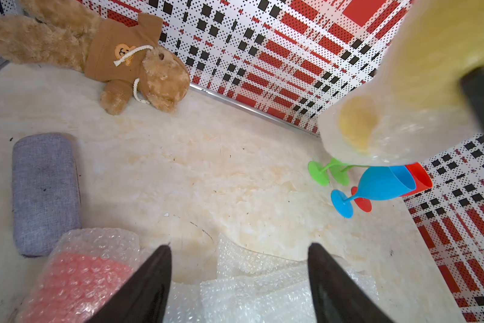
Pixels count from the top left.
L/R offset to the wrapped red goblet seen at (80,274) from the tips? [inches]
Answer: 5.9 left
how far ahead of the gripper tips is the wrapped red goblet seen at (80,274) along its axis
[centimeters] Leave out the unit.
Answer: 5.5
